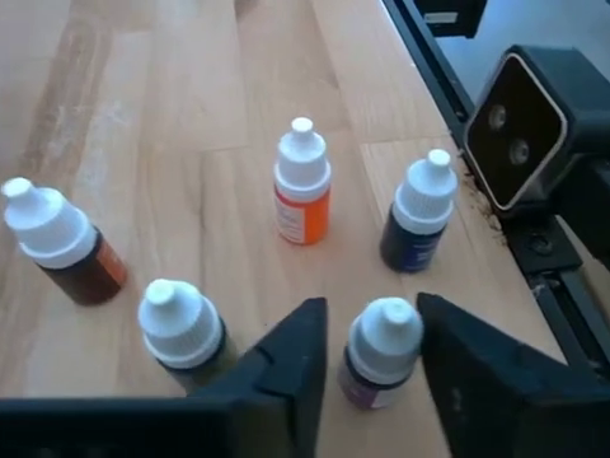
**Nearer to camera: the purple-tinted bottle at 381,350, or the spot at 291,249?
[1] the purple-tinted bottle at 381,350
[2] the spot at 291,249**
1

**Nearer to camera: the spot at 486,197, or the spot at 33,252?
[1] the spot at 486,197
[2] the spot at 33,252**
2

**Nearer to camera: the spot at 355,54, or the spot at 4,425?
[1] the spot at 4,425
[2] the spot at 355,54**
1

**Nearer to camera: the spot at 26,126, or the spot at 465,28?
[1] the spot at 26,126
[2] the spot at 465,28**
1

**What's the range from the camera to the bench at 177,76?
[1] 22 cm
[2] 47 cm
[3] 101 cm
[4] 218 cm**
1

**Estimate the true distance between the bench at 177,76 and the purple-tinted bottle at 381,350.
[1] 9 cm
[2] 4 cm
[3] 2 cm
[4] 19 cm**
4

